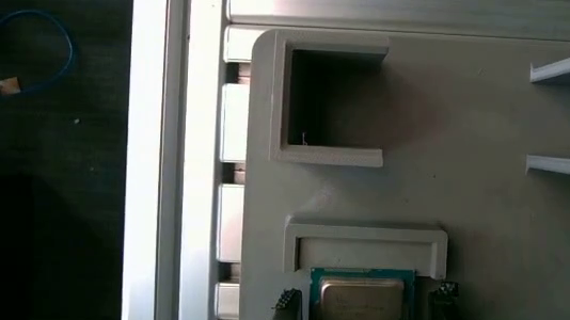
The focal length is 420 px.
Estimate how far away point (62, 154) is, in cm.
100.4
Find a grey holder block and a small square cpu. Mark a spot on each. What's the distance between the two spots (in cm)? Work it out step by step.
Grey holder block: at (316, 242), depth ≈ 15.3 cm
Small square cpu: at (361, 308), depth ≈ 14.8 cm
Difference across the image ≈ 2.7 cm
Depth difference = 15.3 − 14.8 = 0.5 cm
Distance = √(difference across the image² + depth difference²) = √(2.7² + 0.5²) = 2.7 cm
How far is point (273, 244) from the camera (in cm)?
16.2
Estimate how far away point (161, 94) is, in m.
0.17
